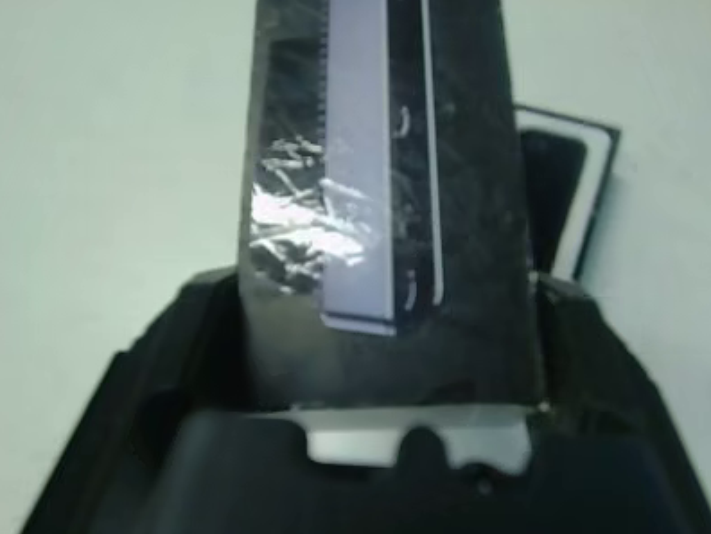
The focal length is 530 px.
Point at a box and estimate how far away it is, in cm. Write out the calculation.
Location: (385, 263)
Edges: (244, 183), (521, 159)
Span in pixels = sqrt((521 - 244)^2 + (183 - 159)^2) = 278 px
True span ≈ 5.5 cm
Depth = focal length * true span / span in pixels = 530 * 5.5 / 278 = 10.5 cm
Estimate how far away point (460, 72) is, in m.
0.109
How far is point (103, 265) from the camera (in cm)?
25.2
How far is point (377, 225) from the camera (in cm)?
10.1
